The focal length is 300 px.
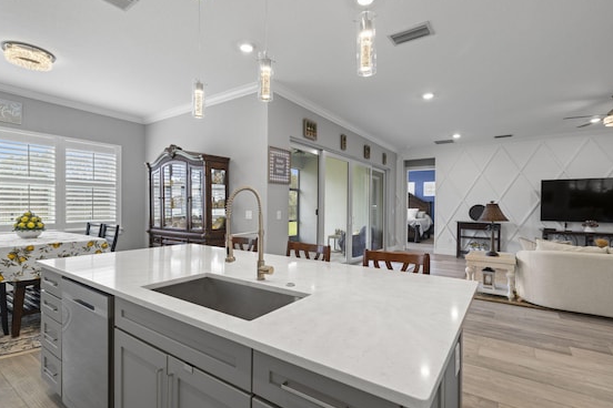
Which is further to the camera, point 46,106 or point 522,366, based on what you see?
point 46,106

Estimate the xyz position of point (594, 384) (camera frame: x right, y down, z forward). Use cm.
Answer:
(195, 122, 204)

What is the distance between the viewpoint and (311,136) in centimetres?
442

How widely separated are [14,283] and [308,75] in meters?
3.44

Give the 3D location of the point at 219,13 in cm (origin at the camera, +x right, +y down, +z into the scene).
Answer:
(-66, -145, 236)

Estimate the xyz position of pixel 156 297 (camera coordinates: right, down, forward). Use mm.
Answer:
(-603, 377, 1209)

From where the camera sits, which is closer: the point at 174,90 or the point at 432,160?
the point at 174,90

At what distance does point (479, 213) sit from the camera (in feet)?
23.1

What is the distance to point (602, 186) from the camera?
5777 mm

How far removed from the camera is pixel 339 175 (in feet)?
18.0

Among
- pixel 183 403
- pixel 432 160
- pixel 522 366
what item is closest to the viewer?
pixel 183 403

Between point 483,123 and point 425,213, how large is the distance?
480 centimetres

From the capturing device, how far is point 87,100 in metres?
4.39

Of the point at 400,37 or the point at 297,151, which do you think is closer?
the point at 400,37

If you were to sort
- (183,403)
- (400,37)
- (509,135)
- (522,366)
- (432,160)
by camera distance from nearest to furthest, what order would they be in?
(183,403), (522,366), (400,37), (509,135), (432,160)

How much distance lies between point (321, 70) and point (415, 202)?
7754mm

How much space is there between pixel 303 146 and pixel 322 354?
3.89m

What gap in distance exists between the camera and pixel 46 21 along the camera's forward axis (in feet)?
8.16

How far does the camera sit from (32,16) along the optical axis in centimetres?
242

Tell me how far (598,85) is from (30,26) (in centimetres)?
590

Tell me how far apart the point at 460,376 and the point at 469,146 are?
23.1 feet

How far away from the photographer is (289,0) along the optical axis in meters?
2.21

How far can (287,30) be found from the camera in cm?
260
